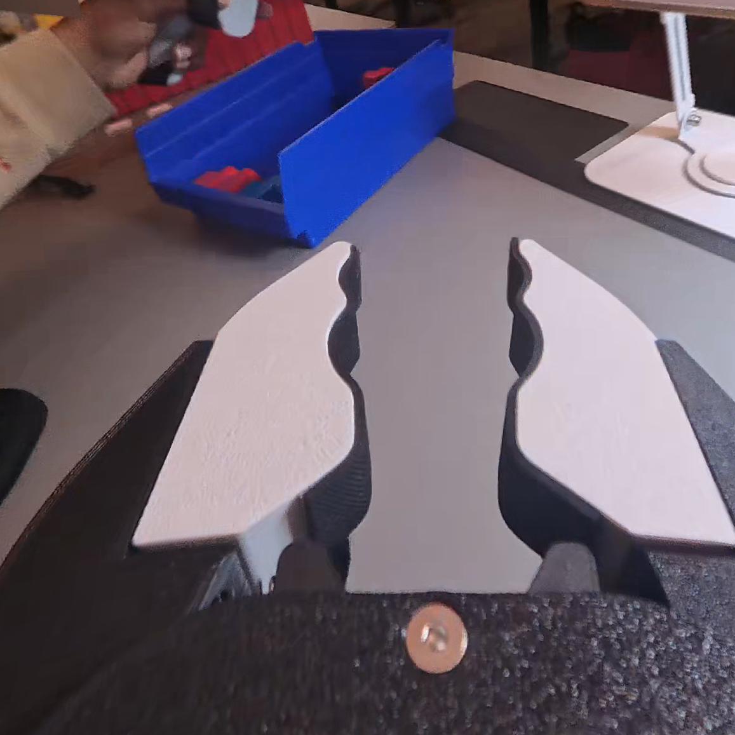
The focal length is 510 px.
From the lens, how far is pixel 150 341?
0.45 metres

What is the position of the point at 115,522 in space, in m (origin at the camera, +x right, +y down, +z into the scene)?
(-0.030, 0.018, 0.073)

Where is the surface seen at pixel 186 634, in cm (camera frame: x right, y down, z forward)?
(-1.7, 2.5, 5.8)

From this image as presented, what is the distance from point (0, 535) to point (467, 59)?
74.6 centimetres

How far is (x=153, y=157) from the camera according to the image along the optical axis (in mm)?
516

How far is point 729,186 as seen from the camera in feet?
1.18

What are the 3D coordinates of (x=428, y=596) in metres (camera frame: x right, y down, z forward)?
(0.007, 0.023, 0.058)

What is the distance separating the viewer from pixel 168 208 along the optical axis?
0.60 meters

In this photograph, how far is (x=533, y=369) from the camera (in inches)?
3.37

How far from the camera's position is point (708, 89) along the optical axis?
67.51 inches

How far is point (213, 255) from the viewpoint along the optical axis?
0.51m

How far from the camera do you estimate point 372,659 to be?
0.177 ft

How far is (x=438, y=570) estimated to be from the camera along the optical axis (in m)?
0.27
